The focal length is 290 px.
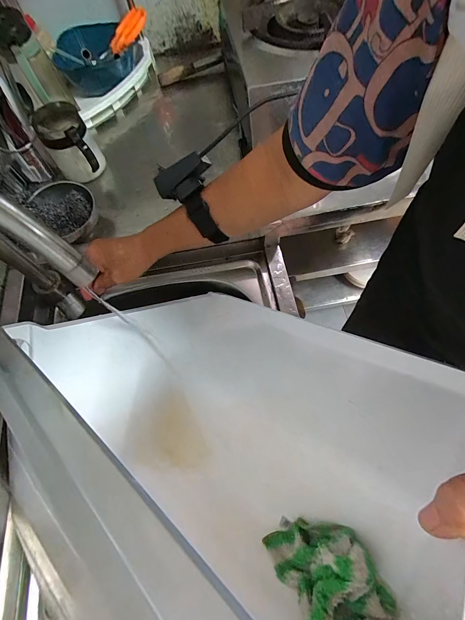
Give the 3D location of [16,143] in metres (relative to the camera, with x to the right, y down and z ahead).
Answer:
(-0.371, -0.287, 0.499)

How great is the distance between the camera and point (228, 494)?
412 mm

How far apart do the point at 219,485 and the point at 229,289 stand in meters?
0.311

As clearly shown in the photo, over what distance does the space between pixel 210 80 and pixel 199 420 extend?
767 mm

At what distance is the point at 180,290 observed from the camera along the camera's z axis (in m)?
0.529

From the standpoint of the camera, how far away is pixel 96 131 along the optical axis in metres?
0.644

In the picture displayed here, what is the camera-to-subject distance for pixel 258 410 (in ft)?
1.411

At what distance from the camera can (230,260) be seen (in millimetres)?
535

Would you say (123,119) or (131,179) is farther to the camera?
(123,119)

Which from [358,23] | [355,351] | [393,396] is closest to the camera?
[358,23]

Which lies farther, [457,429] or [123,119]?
[123,119]

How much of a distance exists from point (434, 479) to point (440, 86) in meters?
0.317

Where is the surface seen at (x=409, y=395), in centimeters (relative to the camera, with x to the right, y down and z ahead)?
(20.2, 9.8, 33.2)

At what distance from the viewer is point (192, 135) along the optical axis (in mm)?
626

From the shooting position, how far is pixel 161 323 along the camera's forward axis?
45.0 cm

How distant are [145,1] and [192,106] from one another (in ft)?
0.794

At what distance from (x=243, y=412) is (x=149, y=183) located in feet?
1.562

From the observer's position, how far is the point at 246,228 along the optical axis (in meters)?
0.368

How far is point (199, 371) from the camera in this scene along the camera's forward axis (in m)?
0.470

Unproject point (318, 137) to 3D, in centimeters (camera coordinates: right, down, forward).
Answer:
(6.9, -13.7, 23.1)

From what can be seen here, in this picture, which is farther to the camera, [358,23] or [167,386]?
[167,386]

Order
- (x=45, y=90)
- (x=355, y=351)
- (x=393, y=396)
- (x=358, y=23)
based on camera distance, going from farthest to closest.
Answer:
(x=45, y=90) → (x=355, y=351) → (x=393, y=396) → (x=358, y=23)

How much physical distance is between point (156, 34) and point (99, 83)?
20.6cm
